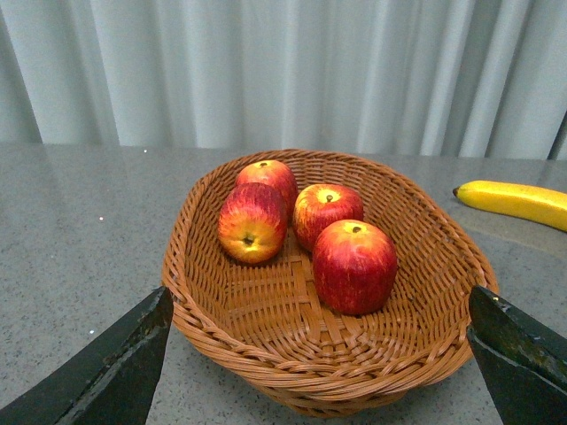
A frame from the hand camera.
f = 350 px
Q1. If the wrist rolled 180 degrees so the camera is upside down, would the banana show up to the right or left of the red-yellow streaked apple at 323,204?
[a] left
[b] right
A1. a

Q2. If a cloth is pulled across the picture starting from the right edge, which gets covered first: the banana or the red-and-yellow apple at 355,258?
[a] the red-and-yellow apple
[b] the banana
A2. b

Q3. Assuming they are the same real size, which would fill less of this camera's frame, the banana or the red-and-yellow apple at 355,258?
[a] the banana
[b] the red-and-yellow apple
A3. a

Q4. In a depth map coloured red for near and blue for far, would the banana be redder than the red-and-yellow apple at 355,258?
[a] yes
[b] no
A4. b

